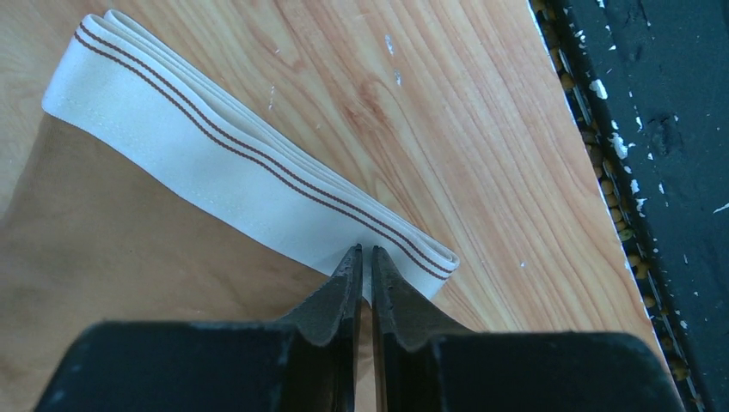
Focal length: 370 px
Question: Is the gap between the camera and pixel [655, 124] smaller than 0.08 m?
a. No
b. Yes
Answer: a.

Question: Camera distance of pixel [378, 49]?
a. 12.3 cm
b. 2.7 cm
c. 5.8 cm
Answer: a.

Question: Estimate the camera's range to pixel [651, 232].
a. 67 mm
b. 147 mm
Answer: b.

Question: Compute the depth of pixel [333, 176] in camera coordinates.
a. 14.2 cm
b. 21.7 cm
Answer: a.

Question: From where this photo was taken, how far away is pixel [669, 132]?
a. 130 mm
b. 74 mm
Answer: a.

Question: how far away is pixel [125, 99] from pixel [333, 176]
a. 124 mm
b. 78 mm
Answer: b.

